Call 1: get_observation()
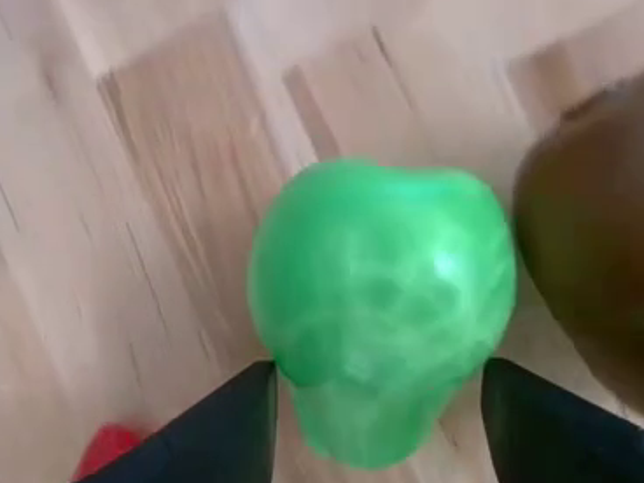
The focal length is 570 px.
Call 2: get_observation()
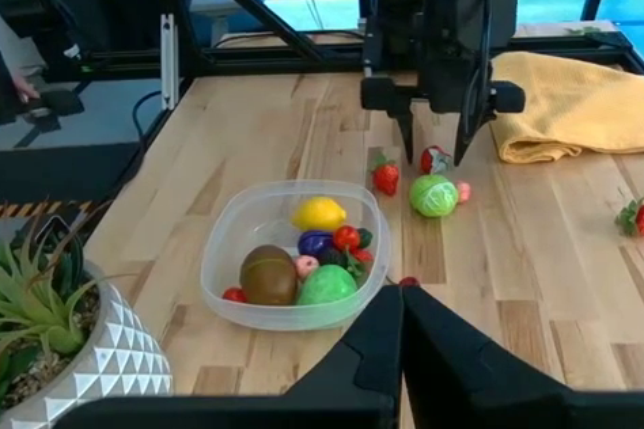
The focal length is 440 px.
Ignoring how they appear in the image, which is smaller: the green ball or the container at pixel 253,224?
the green ball
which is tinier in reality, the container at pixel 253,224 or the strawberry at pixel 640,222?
the strawberry
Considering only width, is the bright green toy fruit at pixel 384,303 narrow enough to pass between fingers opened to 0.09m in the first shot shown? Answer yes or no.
yes
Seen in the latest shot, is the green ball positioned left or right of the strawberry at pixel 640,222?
left
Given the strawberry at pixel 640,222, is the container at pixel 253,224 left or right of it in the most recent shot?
left
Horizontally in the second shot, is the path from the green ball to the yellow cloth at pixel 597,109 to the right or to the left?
right
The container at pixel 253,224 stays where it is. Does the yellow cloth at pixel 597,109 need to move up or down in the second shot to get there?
down
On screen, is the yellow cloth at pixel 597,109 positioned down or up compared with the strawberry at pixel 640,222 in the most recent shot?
up
